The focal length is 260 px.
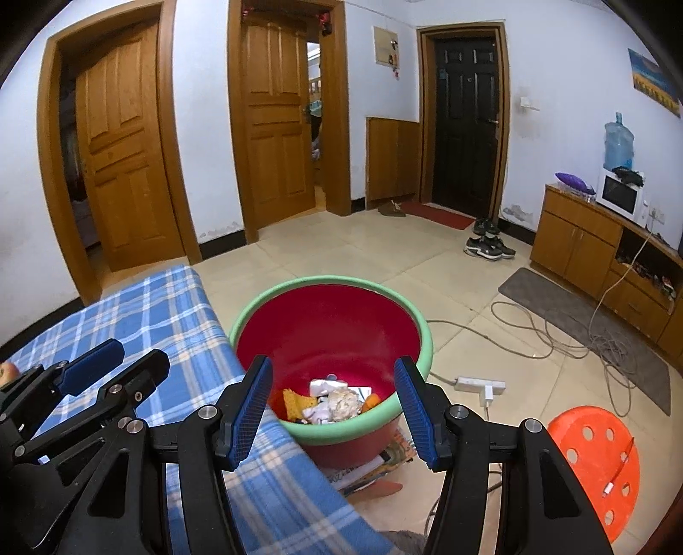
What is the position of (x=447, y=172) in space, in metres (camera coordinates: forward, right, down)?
(2.377, 1.167, -1.253)

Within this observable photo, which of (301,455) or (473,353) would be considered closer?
(301,455)

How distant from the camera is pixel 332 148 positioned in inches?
79.99

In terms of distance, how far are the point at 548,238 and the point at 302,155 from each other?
2.08 meters

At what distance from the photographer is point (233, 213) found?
5.502ft

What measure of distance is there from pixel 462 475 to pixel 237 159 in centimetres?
185.8

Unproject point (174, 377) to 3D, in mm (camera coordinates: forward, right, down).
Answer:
(229, -169, 89)

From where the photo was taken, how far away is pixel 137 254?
64.25 inches

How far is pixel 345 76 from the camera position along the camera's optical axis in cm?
159.1

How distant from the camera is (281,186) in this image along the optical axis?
6.941ft

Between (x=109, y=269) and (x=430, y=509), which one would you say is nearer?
(x=430, y=509)

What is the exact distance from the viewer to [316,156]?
240.8 centimetres

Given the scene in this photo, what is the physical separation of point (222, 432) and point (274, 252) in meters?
1.73

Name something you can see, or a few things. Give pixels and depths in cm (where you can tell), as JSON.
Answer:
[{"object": "wooden cabinet", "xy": [589, 243]}, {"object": "orange stool", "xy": [597, 461]}, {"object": "power strip", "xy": [478, 384], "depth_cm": 74.9}, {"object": "grey mat", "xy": [589, 324]}]

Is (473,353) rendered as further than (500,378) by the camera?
Yes

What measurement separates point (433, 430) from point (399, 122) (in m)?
2.65

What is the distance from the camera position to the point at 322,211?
2375 millimetres

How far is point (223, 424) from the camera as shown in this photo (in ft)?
0.23
